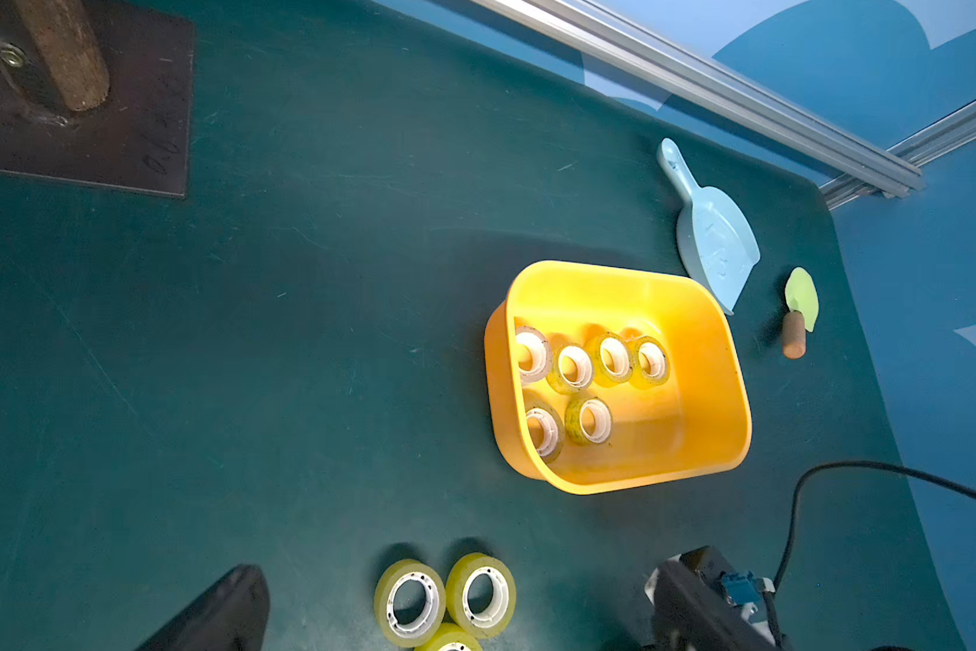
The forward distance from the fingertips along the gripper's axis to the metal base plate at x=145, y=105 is 9.9in.
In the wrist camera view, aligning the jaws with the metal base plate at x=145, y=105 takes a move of 8.7in to the left and 3.9in up.
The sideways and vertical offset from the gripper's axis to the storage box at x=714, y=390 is 9.5in to the right and 4.9in down.
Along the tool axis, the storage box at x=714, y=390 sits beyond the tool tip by 9.8in.
